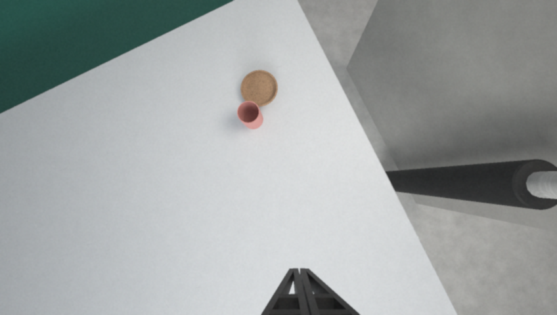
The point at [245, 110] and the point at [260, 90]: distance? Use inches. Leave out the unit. 2
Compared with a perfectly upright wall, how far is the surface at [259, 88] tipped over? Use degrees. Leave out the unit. 90
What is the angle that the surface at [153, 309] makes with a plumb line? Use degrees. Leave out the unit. 90
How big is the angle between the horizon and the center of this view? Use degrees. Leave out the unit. 84
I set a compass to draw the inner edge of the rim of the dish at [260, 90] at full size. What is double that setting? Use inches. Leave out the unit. 3
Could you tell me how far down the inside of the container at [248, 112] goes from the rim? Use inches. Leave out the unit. 2
